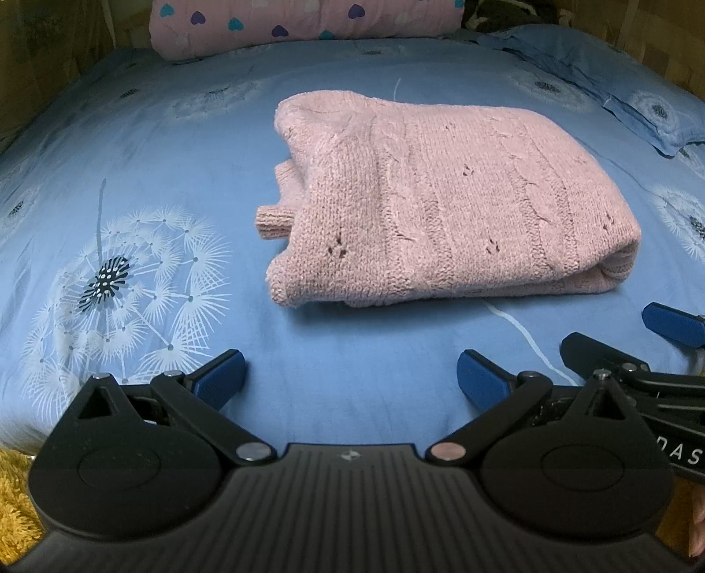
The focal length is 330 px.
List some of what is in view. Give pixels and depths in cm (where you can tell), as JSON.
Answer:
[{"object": "pink cable-knit sweater", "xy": [445, 199]}, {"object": "blue bedsheet", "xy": [154, 146], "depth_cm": 36.6}]

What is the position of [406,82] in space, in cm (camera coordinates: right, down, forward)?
(8.4, -30.6, 45.4)

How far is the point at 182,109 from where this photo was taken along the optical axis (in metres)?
0.445

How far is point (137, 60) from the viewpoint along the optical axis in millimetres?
1021

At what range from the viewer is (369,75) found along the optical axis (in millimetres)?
482

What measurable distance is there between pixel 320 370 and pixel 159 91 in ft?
2.434

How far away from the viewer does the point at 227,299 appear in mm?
193

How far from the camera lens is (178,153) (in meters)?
0.340

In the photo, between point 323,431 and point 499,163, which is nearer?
point 323,431

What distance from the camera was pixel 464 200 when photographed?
0.557ft

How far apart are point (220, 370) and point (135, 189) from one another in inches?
11.44

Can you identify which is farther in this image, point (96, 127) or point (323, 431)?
point (96, 127)

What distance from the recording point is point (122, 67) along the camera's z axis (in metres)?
0.979

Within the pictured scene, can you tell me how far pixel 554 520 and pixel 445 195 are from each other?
163 mm

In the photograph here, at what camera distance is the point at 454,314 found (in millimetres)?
174

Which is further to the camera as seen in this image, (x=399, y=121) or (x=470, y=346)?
(x=399, y=121)

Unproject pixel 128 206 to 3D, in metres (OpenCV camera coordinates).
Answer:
(-0.233, -0.072, 0.278)

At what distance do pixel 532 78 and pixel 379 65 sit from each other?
1.108 feet
